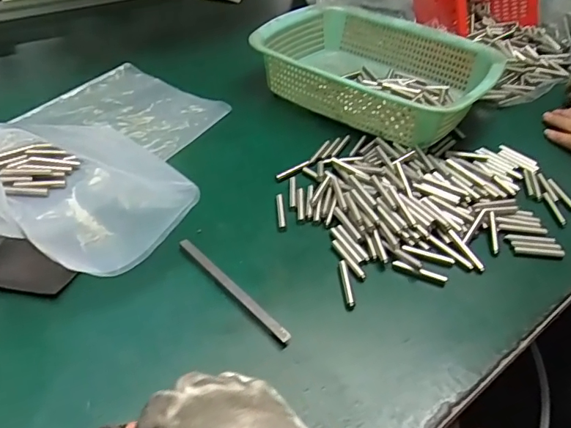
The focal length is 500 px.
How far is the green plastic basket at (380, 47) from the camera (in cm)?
65.6
